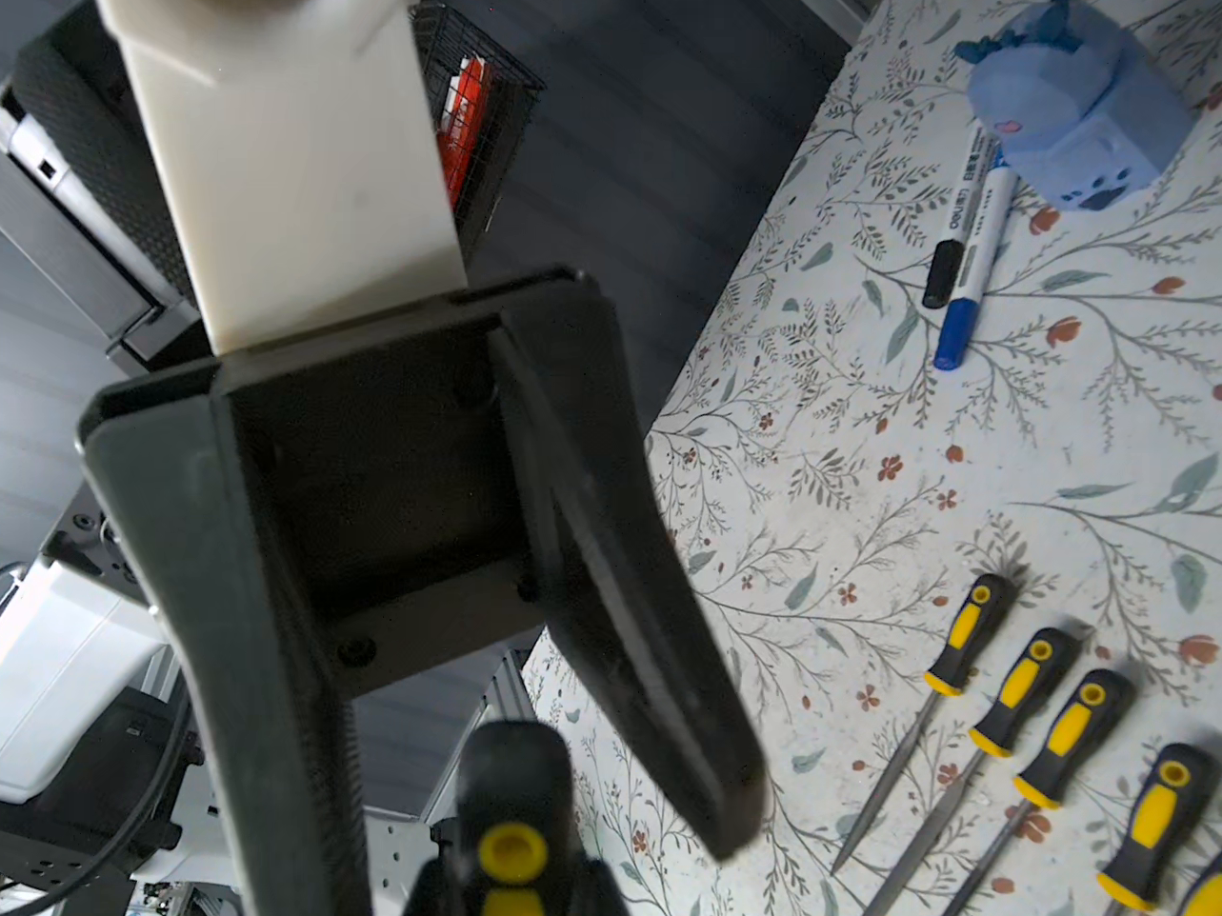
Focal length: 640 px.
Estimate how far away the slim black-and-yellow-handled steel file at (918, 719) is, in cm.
32.6
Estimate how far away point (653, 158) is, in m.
0.63
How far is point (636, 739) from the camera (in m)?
0.10
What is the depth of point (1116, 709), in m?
0.27
